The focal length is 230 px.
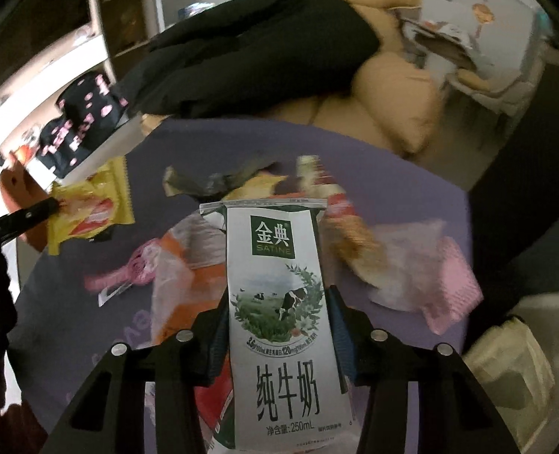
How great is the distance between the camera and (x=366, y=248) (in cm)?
17.1

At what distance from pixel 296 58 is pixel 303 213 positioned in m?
0.389

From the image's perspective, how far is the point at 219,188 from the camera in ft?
0.742

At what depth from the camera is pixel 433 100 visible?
28.0 cm

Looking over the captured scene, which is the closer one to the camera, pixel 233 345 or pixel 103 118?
pixel 233 345

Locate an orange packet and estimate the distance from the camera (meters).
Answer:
[184, 267], 0.151 meters

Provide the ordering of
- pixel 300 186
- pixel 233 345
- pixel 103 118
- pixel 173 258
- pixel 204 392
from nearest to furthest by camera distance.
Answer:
pixel 233 345, pixel 204 392, pixel 173 258, pixel 300 186, pixel 103 118

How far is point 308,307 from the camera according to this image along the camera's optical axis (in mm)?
104

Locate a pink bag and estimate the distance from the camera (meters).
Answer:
(447,278), 0.153 meters

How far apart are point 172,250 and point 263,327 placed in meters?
0.101

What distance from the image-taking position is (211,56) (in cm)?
38.1

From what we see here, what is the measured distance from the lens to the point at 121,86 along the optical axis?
14.96 inches

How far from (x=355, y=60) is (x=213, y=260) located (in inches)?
20.29

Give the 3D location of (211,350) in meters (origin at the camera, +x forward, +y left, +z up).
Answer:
(0.071, 0.025, -0.044)

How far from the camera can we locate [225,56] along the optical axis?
0.348 metres

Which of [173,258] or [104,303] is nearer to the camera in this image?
[173,258]

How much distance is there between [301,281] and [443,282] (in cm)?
13.3

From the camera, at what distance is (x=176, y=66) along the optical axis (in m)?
0.367

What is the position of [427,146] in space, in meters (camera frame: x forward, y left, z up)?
(0.352, -0.281, 0.156)
